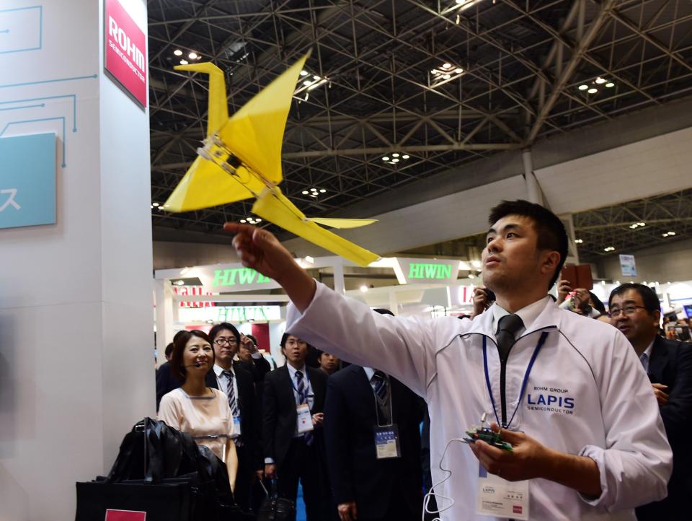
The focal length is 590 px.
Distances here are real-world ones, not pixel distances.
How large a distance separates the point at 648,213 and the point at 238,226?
25160mm

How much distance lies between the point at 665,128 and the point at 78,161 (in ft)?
52.5

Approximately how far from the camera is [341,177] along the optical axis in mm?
19922

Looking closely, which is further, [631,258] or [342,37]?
[631,258]

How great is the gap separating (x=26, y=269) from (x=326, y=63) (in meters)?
11.7

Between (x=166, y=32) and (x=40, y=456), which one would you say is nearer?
(x=40, y=456)

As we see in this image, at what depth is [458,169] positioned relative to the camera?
19.4 m

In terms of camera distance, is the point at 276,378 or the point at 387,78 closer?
the point at 276,378

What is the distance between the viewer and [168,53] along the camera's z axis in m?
12.3

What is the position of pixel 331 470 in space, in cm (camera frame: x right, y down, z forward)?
(-8, 109, 307)

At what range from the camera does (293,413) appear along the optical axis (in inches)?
158

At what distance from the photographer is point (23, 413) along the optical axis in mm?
2426

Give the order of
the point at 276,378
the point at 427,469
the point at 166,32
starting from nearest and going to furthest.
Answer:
the point at 427,469, the point at 276,378, the point at 166,32

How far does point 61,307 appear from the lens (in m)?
2.46

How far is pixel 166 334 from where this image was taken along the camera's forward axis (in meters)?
12.9

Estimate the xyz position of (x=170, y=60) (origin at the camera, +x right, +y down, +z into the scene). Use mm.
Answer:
(-3727, -4247, 12539)

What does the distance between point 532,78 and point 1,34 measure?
1438cm

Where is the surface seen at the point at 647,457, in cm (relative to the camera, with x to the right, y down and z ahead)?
(62, 41, 121)

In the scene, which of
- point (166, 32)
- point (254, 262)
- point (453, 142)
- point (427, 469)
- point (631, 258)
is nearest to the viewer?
point (254, 262)

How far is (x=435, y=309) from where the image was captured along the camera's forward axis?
51.3 ft

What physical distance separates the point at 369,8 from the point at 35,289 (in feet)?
33.4

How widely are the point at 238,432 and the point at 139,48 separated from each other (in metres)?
2.48

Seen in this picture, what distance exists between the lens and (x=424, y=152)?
1817 cm
